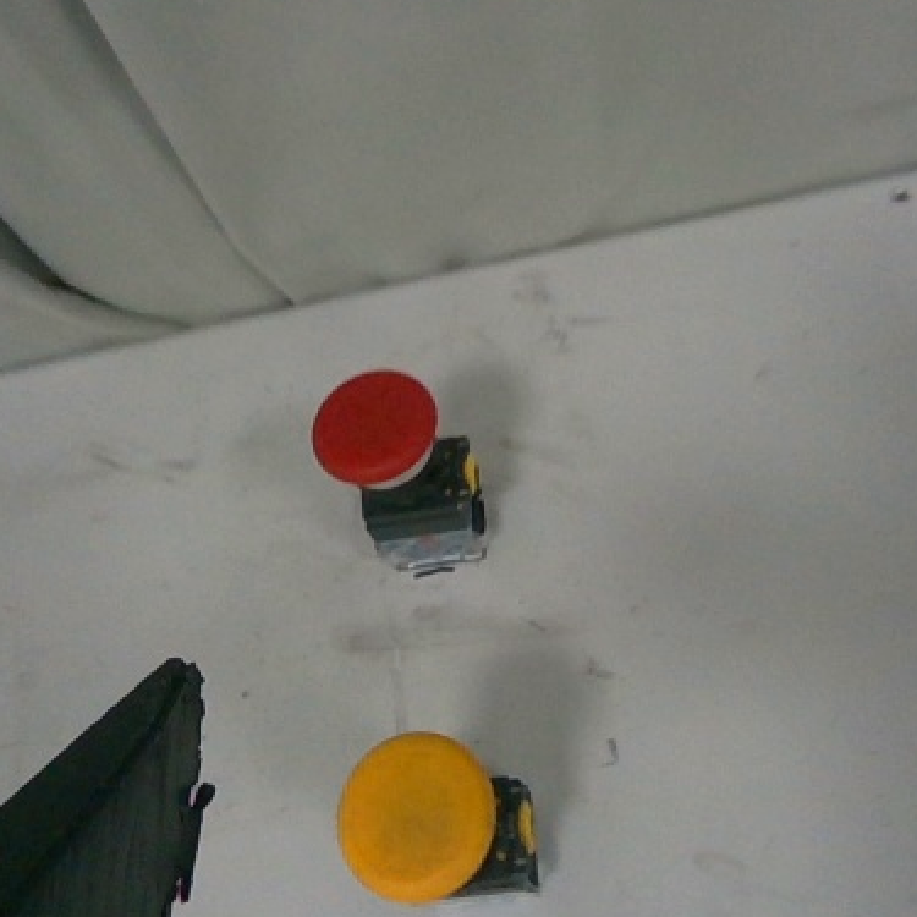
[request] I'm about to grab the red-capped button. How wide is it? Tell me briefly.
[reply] The red-capped button is roughly 3.6 cm across.
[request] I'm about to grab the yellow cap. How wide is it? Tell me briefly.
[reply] The yellow cap is roughly 3.8 cm across.
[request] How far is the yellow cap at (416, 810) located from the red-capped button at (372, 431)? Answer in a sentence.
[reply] Measured point to point, the yellow cap at (416, 810) and the red-capped button at (372, 431) are 10.8 cm apart.
